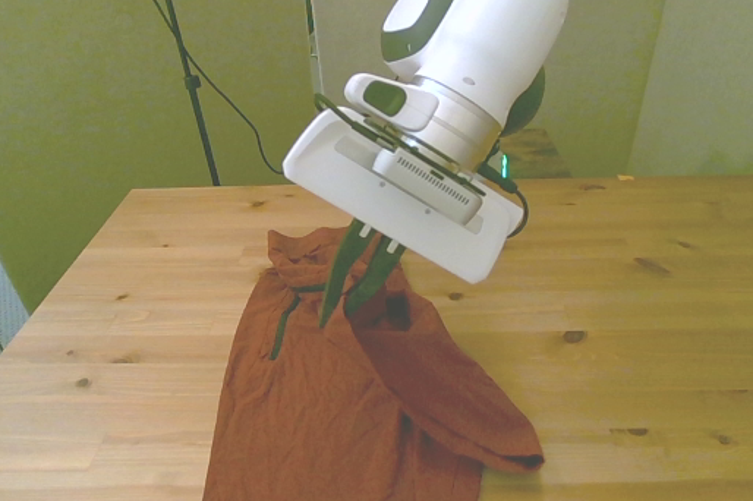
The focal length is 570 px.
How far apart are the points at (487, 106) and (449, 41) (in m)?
0.06
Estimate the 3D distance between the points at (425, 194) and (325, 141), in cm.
9.4
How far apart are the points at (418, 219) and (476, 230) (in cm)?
5.3
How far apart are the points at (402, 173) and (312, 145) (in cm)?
7.7
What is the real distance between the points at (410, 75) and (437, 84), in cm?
9.2
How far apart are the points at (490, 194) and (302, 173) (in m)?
0.16
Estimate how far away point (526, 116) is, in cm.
57.0
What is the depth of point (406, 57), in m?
0.51
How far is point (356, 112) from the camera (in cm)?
45.1
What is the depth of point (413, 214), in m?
0.48
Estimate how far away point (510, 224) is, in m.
0.50
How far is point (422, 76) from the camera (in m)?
0.46
